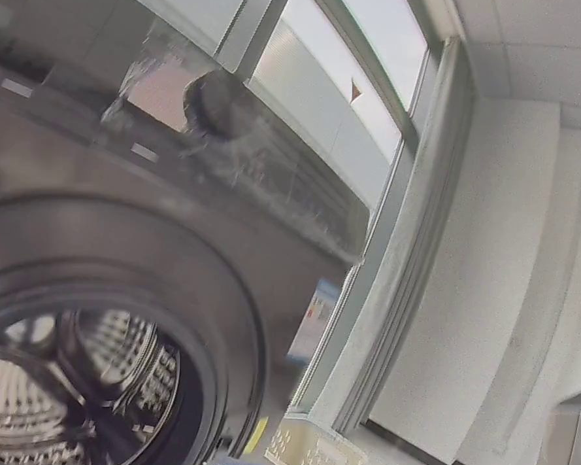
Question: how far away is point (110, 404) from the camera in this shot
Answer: Around 53 centimetres.

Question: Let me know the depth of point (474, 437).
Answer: Roughly 204 centimetres.

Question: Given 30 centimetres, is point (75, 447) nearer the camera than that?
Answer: No

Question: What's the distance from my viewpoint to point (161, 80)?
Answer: 23 centimetres.

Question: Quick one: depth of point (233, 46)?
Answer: It's 113 centimetres away.

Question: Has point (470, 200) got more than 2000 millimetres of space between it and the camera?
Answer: Yes

